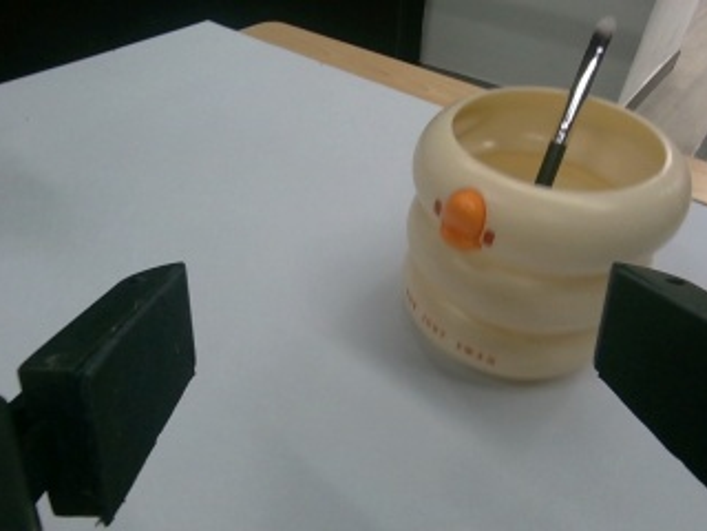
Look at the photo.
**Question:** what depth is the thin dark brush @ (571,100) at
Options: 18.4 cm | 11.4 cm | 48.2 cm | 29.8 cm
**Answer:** 18.4 cm

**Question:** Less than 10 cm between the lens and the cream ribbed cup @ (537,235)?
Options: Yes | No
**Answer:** No

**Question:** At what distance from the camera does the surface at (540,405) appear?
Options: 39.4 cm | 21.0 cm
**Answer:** 21.0 cm

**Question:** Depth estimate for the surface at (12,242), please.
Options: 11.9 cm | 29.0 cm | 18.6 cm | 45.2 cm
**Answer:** 29.0 cm

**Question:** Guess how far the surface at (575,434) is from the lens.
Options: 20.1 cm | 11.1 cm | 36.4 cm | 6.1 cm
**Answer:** 20.1 cm

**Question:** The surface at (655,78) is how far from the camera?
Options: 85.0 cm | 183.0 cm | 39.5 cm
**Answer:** 183.0 cm

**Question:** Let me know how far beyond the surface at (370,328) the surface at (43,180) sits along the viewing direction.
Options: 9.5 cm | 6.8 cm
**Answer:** 9.5 cm

